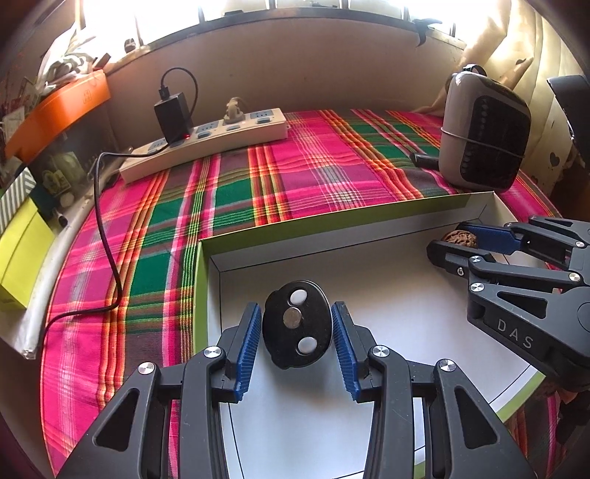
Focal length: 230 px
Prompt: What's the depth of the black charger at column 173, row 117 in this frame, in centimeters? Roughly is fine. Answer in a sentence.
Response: From where the picture was taken, the black charger at column 173, row 117 is about 23 cm away.

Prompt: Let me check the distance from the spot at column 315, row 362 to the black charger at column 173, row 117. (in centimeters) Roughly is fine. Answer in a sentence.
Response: Measured point to point, the spot at column 315, row 362 and the black charger at column 173, row 117 are 32 cm apart.

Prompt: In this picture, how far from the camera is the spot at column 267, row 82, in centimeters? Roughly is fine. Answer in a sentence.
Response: Measured from the camera, the spot at column 267, row 82 is 35 cm away.

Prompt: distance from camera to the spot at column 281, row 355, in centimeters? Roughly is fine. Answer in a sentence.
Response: In this image, the depth of the spot at column 281, row 355 is roughly 10 cm.

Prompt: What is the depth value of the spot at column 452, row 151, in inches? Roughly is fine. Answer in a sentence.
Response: Relative to the camera, the spot at column 452, row 151 sits at a depth of 7 in.

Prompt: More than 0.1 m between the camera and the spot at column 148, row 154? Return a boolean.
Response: True

